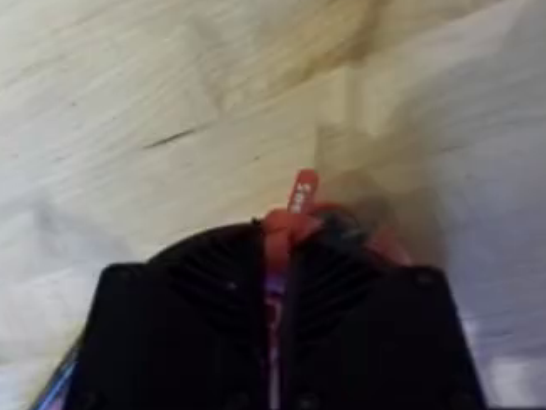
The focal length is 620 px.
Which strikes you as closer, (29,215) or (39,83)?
(39,83)

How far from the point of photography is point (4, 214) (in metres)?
0.35

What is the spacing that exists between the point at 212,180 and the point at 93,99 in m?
0.07

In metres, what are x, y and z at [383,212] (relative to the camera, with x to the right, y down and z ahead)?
(0.047, 0.003, 0.260)

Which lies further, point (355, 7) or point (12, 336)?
point (12, 336)

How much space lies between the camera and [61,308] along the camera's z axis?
13.67 inches

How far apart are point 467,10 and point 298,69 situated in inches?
2.79

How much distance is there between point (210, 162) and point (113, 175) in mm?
57

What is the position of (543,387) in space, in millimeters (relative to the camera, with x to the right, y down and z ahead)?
(110, 74, 253)

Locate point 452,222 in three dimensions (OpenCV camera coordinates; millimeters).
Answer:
(73, 7, 249)

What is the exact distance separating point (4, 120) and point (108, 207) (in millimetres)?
78

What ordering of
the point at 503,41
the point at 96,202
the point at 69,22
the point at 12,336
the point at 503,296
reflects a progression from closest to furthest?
1. the point at 503,41
2. the point at 503,296
3. the point at 69,22
4. the point at 96,202
5. the point at 12,336

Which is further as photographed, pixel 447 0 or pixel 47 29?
pixel 47 29

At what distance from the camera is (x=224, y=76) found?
272 millimetres

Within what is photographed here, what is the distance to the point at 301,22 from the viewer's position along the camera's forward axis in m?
0.25

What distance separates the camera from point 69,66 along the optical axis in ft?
0.99

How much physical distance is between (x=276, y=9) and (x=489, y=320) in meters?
0.16

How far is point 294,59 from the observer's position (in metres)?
0.26

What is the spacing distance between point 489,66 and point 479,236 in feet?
0.22

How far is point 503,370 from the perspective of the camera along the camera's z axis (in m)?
0.26

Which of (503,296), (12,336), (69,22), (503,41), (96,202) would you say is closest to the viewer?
(503,41)

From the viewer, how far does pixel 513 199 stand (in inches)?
9.37

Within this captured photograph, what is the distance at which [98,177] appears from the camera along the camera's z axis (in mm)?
314
